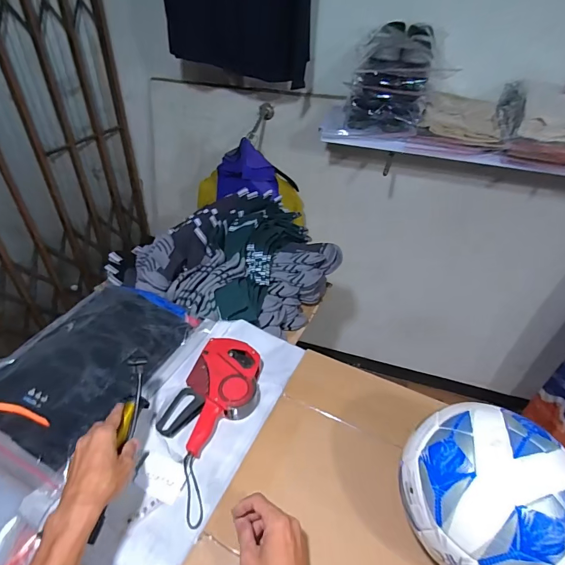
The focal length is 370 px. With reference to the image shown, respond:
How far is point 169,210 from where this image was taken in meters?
1.890

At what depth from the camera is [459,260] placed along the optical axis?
160.7 cm

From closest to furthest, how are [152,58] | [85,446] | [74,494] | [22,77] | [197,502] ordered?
[74,494]
[85,446]
[197,502]
[22,77]
[152,58]

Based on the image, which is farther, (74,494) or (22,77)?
(22,77)

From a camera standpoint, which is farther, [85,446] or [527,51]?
[527,51]

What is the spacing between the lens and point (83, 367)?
0.688 m

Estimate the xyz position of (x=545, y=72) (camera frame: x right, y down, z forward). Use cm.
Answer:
(88.0, -70.4, 122.5)

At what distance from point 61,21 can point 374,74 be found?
1.220 metres

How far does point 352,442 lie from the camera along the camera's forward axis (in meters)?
0.631

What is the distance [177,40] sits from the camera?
1.196 metres

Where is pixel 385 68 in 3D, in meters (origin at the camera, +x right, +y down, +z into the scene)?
(0.312, -0.653, 1.115)

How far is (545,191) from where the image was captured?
136.5 centimetres

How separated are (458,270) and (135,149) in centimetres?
162.9

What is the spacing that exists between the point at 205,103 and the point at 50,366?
4.209 ft

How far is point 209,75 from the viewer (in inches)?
59.34

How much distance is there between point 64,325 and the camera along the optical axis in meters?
0.784

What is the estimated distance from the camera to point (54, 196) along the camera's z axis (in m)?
1.600

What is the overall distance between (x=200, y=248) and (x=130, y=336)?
1.223 ft

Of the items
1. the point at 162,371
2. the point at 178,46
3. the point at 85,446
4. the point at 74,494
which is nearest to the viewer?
the point at 74,494

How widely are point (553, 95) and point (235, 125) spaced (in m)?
1.164

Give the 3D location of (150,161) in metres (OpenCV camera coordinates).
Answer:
(-0.651, -0.593, 1.799)

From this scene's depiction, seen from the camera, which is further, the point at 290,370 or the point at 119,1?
the point at 119,1

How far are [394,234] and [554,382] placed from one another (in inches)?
33.53
